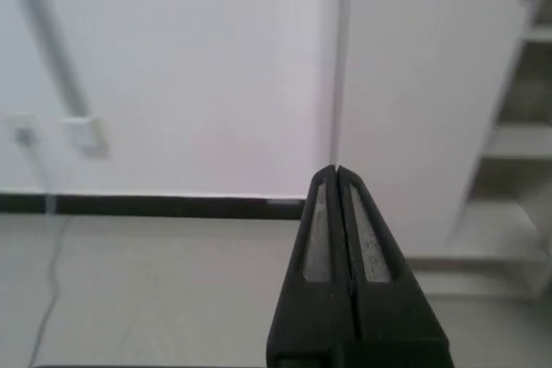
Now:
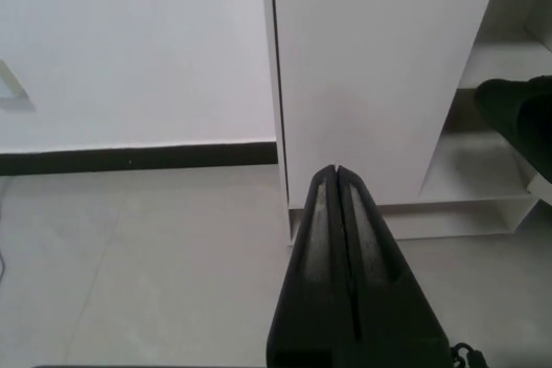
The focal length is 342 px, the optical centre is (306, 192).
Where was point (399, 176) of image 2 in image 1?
[431, 230]
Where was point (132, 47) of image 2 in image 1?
[204, 111]
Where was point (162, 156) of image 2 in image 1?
[210, 205]
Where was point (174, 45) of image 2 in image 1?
[239, 112]
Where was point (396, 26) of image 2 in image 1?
[434, 103]
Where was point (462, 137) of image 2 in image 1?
[486, 204]
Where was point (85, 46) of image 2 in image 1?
[166, 108]
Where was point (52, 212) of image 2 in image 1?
[106, 249]
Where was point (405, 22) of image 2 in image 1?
[441, 100]
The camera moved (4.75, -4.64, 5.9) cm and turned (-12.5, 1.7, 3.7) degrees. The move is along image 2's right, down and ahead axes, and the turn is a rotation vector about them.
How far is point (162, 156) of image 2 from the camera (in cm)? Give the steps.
Same point in image 1: (210, 205)
Lens distortion: small
With the camera's turn undone = (210, 205) rotated by (12.5, -1.7, -3.7) degrees = (196, 136)
Shift in x = 196 - 162 = 34 px
Pixels from centre = 196 - 306 = -110 px
Depth = (focal length × move right - pixels from centre × move ahead) / shift = (342 × 4.75 - (-110) × 5.9) / 34 = (1624.5 - (-649)) / 34 = 2273.5 / 34 = 66.9 cm
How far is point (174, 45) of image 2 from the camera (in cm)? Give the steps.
Same point in image 1: (239, 112)
Lens distortion: small
With the camera's turn undone = (239, 112) rotated by (12.5, -1.7, -3.7) degrees = (215, 32)
Shift in x = 215 - 174 = 41 px
Pixels from centre = 215 - 306 = -91 px
Depth = (focal length × move right - pixels from centre × move ahead) / shift = (342 × 4.75 - (-91) × 5.9) / 41 = (1624.5 - (-536.9)) / 41 = 2161.4 / 41 = 52.7 cm
